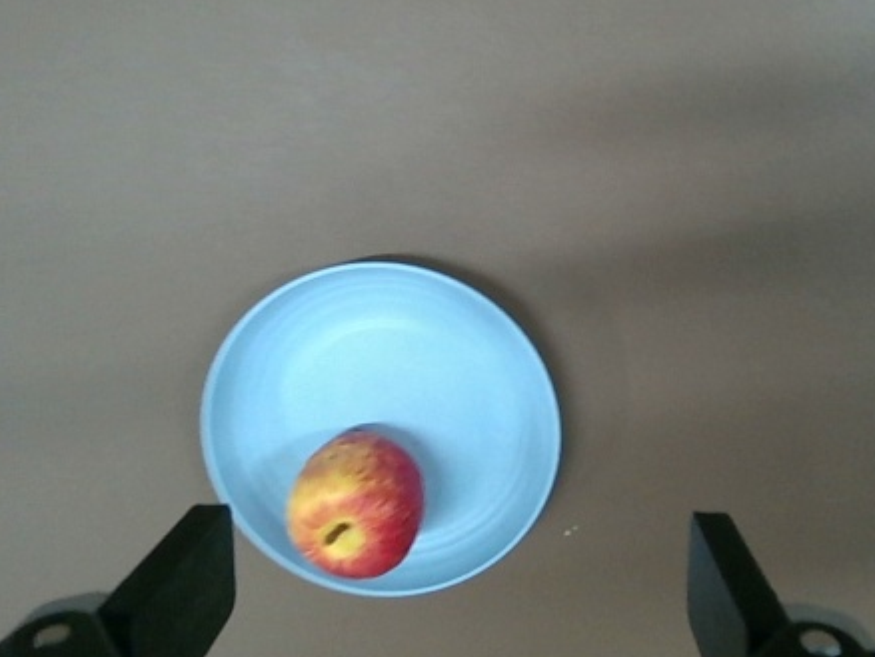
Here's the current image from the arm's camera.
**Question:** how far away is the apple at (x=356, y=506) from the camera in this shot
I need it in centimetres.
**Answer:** 39.7cm

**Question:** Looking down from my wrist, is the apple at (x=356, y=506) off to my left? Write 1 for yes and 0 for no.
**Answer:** 1

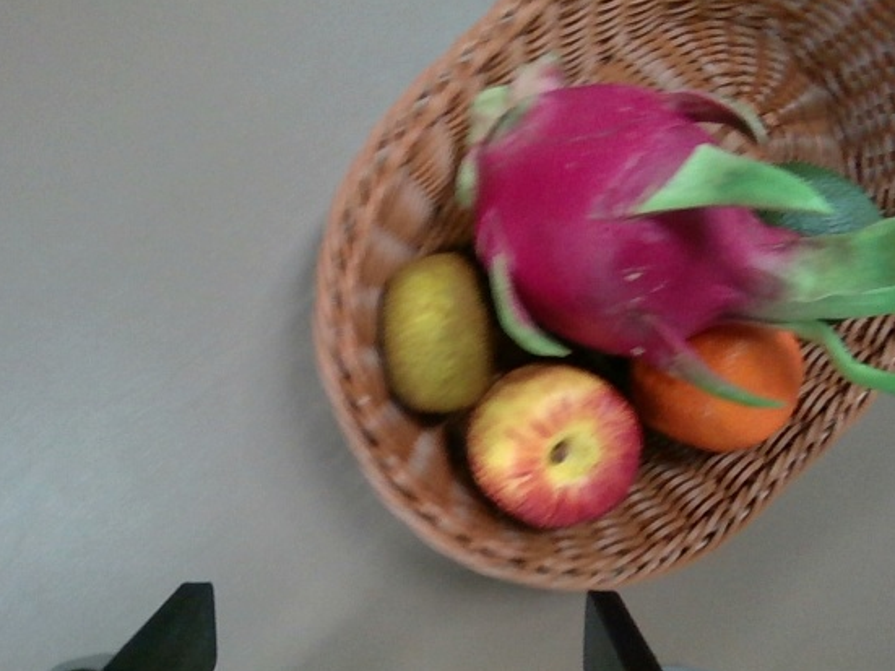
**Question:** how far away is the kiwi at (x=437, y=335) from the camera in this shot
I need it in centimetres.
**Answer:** 25.5cm

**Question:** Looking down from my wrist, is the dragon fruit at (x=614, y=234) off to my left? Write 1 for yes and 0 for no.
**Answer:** 0

